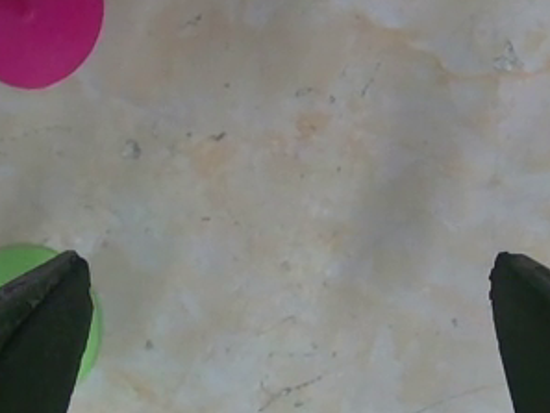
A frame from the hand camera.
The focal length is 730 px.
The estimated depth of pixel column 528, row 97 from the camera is 29.5 cm.
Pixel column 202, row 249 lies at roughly 33.3 cm from the camera.
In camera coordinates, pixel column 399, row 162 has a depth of 30.9 cm.
